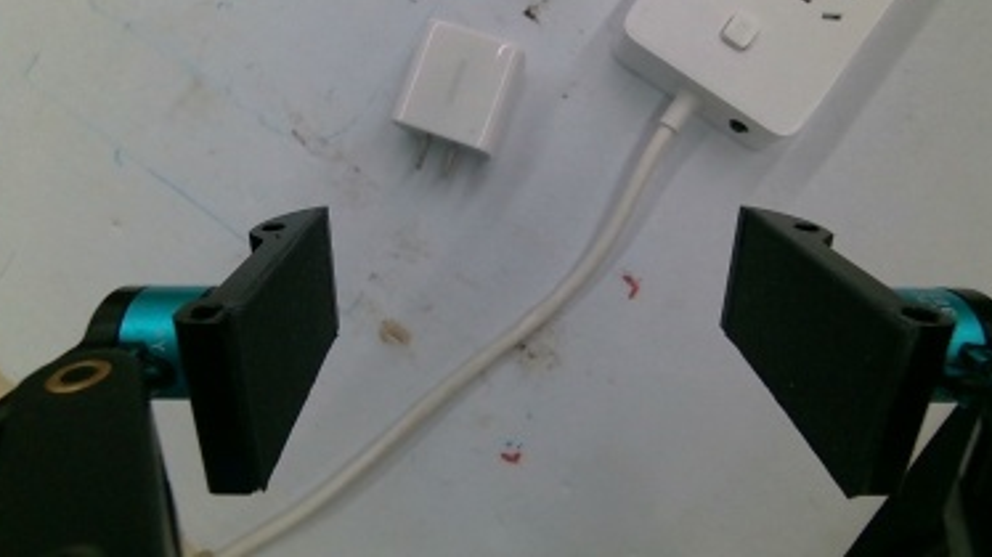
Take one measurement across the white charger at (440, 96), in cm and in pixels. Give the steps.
True size ≈ 4.8 cm
Edge pixels: (403, 84), (506, 119)
Size in pixels = sqrt((506 - 403)^2 + (119 - 84)^2) = 109 px
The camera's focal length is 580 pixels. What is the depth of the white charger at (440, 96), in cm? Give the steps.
Depth = focal length * true size / size in pixels = 580 * 4.8 / 109 = 25.5 cm
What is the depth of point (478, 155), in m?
0.27
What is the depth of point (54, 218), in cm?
29.1
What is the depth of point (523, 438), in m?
0.27
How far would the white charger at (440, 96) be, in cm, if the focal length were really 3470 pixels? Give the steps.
Depth = focal length * true size / size in pixels = 3470 * 4.8 / 109 = 152.8 cm
